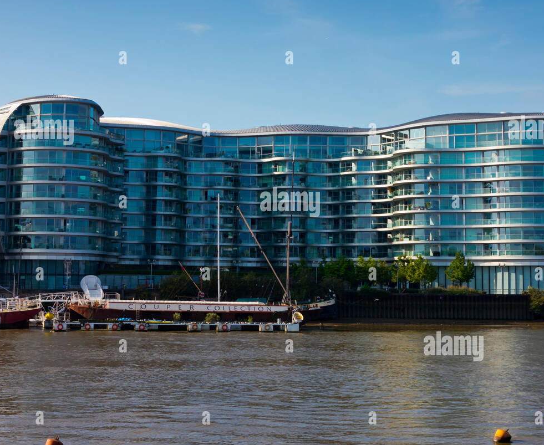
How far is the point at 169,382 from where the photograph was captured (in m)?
42.7

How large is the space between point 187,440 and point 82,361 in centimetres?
2884

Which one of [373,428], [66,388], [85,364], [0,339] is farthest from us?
[0,339]

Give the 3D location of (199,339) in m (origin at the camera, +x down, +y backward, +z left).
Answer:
(11.93, -75.17, 7.34)

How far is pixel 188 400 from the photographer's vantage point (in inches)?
1419

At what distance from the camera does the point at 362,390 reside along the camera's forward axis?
39570 mm

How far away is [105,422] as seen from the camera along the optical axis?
29923mm

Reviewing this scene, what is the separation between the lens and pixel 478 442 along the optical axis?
26.3 metres

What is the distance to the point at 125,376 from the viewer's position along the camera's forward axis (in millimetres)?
45003

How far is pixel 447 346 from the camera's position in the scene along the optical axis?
69148 mm

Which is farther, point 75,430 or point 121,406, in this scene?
point 121,406

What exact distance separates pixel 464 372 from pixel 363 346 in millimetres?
18123

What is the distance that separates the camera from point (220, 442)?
26.1m

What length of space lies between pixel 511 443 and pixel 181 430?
480 inches

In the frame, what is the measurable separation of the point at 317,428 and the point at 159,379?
56.6 feet

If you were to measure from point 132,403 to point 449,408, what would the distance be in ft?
48.8

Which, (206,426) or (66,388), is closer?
(206,426)

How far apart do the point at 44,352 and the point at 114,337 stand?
727 inches

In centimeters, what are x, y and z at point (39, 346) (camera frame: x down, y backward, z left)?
(1068, -6402, 2009)

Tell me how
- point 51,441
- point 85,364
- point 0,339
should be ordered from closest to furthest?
1. point 51,441
2. point 85,364
3. point 0,339

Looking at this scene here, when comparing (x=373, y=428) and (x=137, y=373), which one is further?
(x=137, y=373)

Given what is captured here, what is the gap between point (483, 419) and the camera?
3114 centimetres

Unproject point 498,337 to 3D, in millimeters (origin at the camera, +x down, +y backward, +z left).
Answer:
(12394, -78455, -24300)
